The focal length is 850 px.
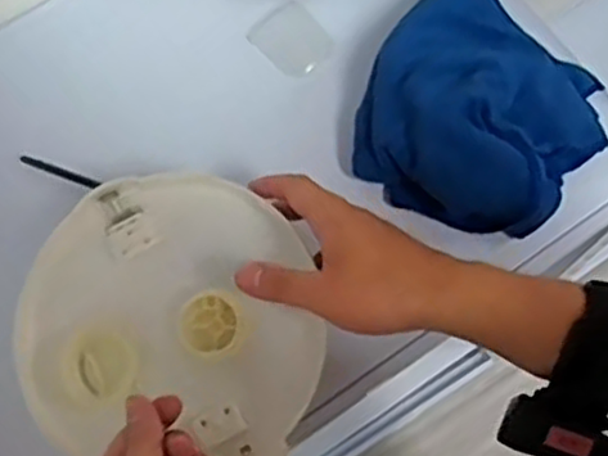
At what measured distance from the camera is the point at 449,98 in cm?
58.0

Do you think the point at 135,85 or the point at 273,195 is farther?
the point at 135,85

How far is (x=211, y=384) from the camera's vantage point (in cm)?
55.2

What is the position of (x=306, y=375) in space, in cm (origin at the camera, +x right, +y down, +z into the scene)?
(0.2, 9.6, 54.8)

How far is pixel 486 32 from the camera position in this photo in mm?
630

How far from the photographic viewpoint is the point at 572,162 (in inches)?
23.89

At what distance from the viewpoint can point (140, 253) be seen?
1.912 ft

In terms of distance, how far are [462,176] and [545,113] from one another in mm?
88

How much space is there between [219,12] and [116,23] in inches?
3.74

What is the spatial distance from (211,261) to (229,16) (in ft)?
0.73

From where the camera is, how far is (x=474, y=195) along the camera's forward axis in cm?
59.0

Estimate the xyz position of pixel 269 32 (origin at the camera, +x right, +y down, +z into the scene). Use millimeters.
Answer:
(-28, -156, 680)

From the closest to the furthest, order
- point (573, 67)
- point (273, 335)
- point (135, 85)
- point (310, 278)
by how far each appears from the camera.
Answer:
point (310, 278) → point (273, 335) → point (573, 67) → point (135, 85)

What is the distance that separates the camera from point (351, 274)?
493 mm

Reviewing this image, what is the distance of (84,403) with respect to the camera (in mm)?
563

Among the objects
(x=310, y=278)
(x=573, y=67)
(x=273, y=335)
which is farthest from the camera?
(x=573, y=67)

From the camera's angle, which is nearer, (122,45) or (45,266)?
(45,266)

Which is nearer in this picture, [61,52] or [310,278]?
[310,278]

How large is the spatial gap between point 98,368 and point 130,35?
0.982ft

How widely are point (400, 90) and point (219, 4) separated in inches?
6.99

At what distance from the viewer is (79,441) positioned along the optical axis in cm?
55.4

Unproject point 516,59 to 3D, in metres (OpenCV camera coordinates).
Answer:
(0.155, -0.123, 0.624)

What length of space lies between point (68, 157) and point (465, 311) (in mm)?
400
